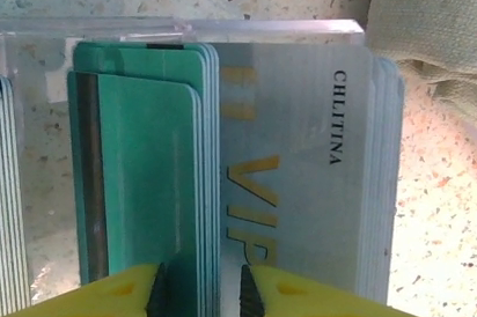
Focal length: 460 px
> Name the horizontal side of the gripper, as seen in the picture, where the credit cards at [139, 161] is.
left
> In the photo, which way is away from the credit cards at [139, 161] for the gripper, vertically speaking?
down
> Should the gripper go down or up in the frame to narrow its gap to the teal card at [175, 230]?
up
